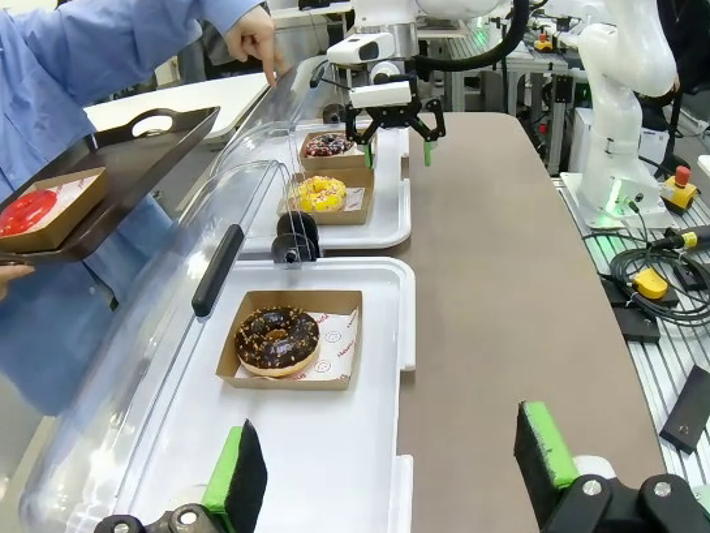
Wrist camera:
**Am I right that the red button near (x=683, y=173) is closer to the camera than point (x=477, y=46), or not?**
yes

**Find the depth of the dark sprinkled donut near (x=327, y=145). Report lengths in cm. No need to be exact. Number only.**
88

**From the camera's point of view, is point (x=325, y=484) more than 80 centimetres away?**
no

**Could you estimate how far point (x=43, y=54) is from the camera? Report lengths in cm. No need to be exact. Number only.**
53

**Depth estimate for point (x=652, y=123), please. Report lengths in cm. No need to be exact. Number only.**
196

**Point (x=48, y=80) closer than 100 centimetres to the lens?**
yes

